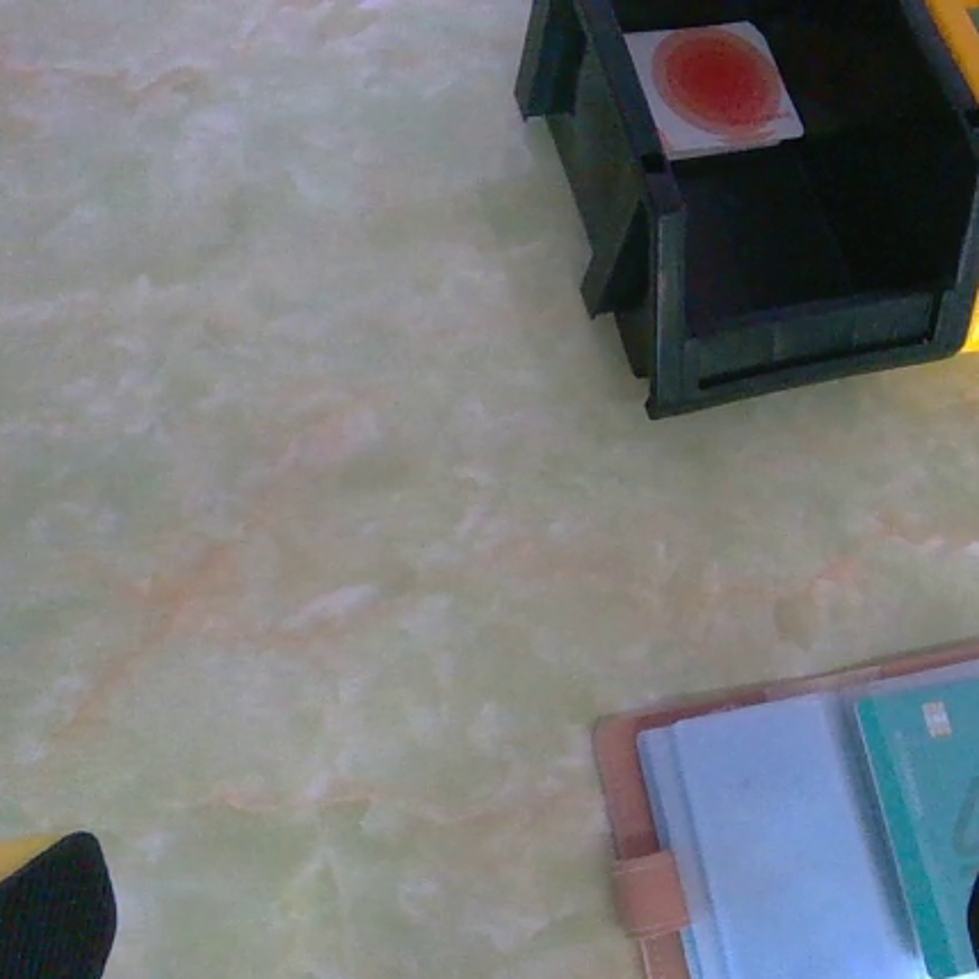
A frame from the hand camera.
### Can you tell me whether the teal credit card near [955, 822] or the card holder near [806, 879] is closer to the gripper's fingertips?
The card holder.

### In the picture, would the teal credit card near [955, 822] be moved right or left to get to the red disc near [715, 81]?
Left.

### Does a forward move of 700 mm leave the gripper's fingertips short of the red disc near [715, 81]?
No.

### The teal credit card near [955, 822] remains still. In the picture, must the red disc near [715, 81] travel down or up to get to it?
Down.

